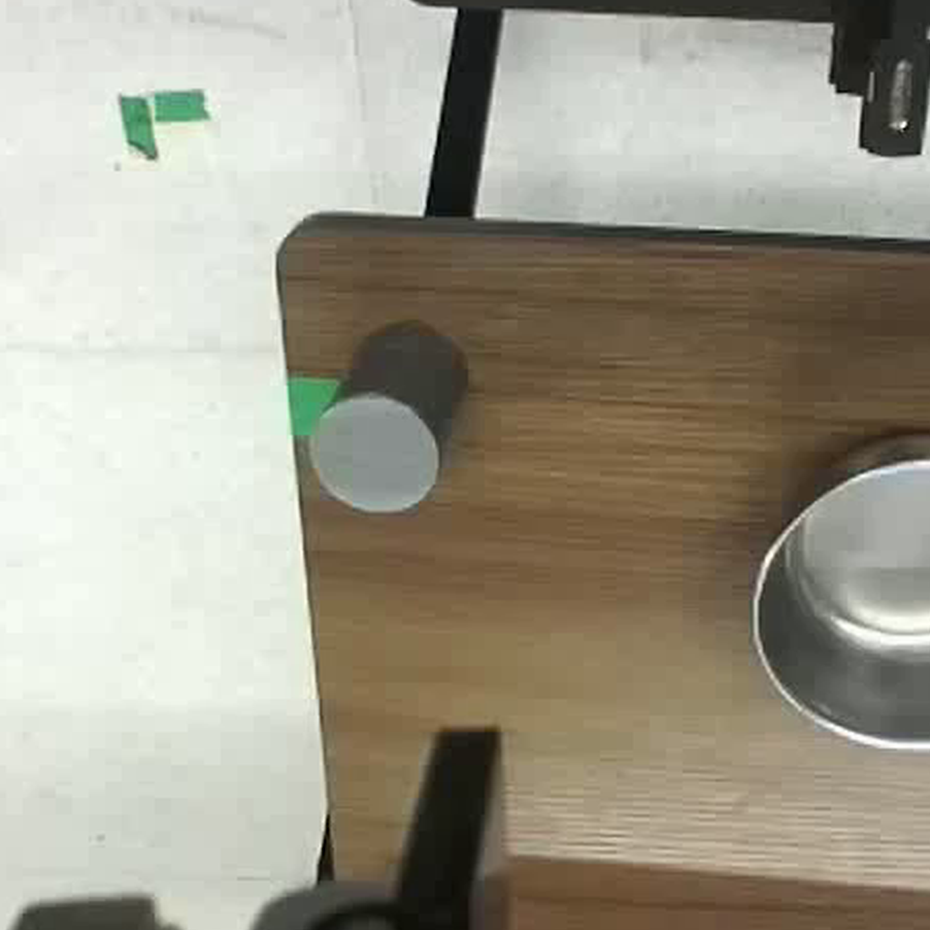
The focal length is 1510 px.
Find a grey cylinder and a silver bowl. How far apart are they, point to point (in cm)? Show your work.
Grey cylinder: pixel (378, 438), depth ~ 49.1 cm
Silver bowl: pixel (928, 578), depth ~ 57.3 cm
Offset in the image plane ~ 19.8 cm
Depth offset = 57.3 - 49.1 = 8.2 cm
Total distance = sqrt(offset in the image plane**2 + depth offset**2) = sqrt(19.8**2 + 8.2**2) = 21.4 cm
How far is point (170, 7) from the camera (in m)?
1.161
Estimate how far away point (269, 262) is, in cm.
127.2
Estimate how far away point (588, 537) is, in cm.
57.5
